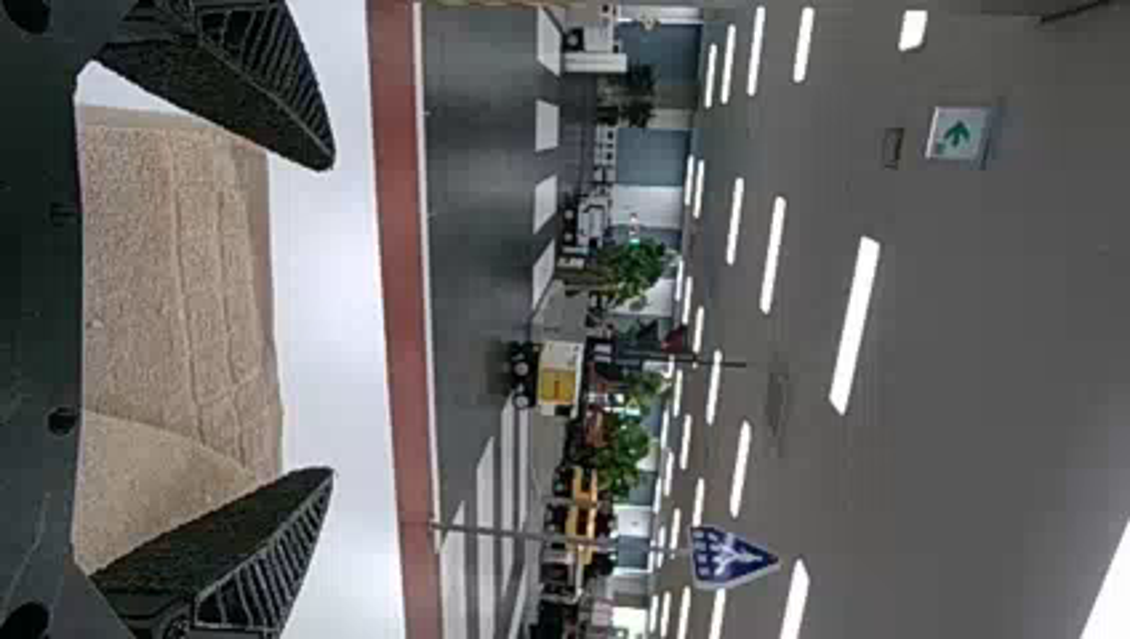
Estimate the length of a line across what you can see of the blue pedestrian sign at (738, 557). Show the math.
Actual span ~ 48.7 cm
Edges: (691, 557), (776, 557)
Span in pixels = 776 - 691 = 85 px
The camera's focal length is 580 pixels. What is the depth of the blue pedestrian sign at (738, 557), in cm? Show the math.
Depth = focal length * actual span / span in pixels = 580 * 48.7 / 85 = 332.3 cm
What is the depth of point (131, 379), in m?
0.27
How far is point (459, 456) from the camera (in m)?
4.12
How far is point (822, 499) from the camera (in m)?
4.39
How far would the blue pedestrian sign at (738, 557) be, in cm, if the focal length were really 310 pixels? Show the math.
Depth = focal length * actual span / span in pixels = 310 * 48.7 / 85 = 177.6 cm
